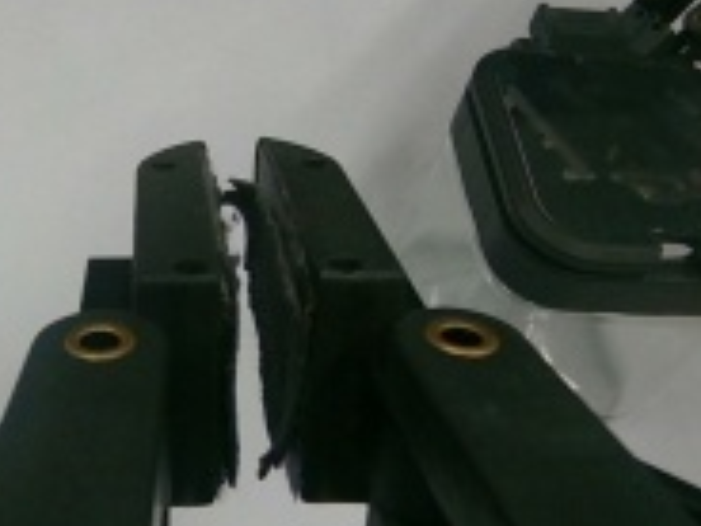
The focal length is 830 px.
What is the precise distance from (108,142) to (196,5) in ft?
0.30

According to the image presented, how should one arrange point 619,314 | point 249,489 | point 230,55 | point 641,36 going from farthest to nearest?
point 230,55 → point 641,36 → point 249,489 → point 619,314

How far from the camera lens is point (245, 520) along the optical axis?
0.762 feet

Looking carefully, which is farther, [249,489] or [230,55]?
[230,55]

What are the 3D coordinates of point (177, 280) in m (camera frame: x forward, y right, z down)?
(0.081, -0.017, 0.002)

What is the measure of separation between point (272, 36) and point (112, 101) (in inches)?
3.22

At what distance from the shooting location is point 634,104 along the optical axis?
0.24m

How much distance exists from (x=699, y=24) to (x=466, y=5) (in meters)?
0.14

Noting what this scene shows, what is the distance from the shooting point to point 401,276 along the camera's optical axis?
0.276ft

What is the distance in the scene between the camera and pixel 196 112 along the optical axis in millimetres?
317

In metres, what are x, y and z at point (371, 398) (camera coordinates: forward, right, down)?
(0.086, 0.002, 0.014)

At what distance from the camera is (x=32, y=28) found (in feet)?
1.06

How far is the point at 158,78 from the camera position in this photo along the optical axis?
1.061 ft

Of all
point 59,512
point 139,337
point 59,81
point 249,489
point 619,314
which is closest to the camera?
point 59,512

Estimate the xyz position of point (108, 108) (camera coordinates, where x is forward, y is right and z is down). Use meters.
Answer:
(0.308, -0.093, -0.060)

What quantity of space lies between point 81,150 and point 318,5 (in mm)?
139

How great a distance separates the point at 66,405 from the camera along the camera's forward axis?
0.212 ft

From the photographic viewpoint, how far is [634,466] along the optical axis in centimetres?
6.6

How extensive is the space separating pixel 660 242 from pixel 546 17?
0.09 m

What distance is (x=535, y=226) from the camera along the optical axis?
0.671 feet

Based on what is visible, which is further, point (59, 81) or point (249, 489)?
point (59, 81)

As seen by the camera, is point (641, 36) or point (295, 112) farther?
point (295, 112)
